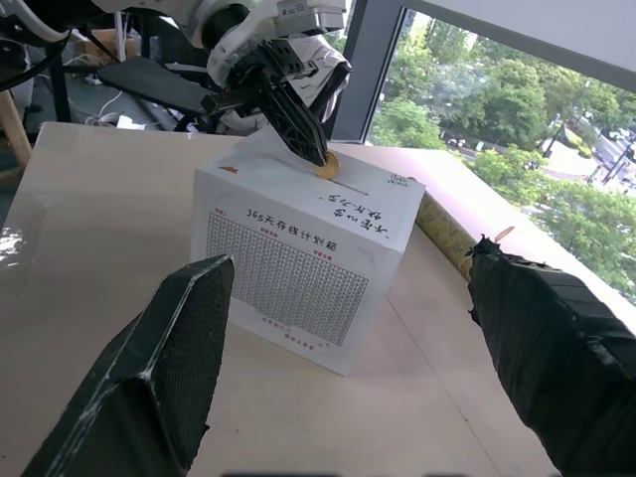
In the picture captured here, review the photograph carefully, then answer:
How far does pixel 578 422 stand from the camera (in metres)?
0.066

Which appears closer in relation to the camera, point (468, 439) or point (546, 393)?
point (546, 393)

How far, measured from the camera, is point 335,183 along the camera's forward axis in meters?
0.317

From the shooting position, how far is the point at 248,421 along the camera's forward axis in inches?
11.63

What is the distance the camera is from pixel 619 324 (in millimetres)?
66

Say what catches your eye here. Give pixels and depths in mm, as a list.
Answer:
- coin (330,170): 322 mm

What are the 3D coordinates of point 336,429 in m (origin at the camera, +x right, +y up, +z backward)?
(0.018, -0.147, -0.305)

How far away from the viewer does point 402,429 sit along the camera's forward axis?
12.46 inches

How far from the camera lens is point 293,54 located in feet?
1.017

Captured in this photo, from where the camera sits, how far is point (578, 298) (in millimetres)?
72

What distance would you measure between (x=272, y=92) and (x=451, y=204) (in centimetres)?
42.6

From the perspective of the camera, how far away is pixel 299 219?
0.947 feet

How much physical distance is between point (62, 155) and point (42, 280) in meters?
0.235

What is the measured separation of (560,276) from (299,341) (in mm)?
288

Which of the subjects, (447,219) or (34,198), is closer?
(34,198)

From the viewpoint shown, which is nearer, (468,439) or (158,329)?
(158,329)

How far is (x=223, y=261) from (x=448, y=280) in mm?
432

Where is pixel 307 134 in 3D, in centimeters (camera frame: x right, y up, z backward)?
(-0.4, 8.2, -30.7)
